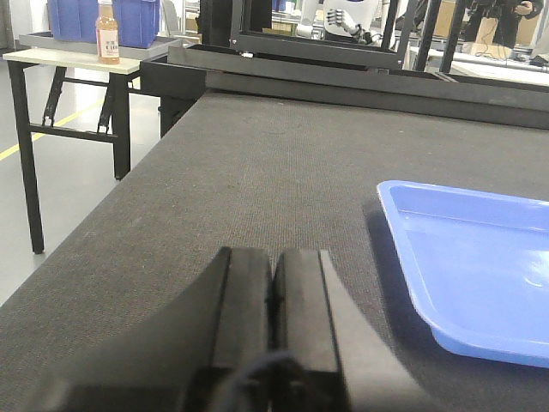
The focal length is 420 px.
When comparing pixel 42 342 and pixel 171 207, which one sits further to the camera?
pixel 171 207

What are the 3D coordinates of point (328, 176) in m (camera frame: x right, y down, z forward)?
(0.087, -0.015, 0.575)

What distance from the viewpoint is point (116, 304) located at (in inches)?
12.12

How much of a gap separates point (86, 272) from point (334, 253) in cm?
21.8

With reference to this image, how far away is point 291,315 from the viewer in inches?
3.33

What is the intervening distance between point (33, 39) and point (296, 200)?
54.17 inches

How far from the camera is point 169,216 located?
0.43m

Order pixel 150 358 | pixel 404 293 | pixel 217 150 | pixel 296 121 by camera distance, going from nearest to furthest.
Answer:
pixel 150 358
pixel 404 293
pixel 217 150
pixel 296 121

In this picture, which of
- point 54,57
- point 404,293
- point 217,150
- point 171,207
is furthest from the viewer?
point 54,57

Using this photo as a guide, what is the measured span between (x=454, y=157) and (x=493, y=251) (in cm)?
29.8

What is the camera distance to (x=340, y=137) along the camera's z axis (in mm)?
747

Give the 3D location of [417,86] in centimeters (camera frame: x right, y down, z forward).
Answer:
(33.0, -21.9, 92.3)

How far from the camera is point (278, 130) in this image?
0.75 metres

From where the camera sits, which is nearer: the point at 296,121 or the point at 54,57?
the point at 296,121

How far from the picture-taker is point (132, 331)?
7.4 cm

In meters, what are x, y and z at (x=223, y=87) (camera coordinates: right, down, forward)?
(-0.091, -0.222, 0.940)

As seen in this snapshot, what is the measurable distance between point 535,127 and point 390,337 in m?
0.82

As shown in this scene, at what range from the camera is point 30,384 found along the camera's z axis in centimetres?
24.2

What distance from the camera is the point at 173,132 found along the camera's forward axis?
2.281 ft

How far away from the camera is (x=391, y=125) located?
835mm

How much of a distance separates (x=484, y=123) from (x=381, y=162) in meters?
0.42

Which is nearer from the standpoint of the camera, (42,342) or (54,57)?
(42,342)

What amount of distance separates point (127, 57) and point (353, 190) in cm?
117.6
